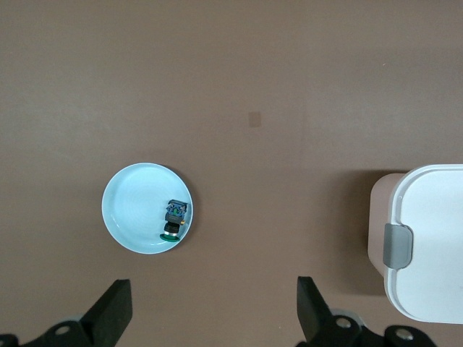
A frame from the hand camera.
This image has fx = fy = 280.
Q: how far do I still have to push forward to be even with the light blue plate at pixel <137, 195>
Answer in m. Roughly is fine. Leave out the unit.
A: 0.41
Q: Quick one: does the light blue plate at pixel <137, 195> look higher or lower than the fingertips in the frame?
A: higher
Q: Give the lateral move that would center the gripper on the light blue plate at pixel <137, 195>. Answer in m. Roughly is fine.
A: 0.19 to the left
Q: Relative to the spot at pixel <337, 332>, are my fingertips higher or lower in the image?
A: higher
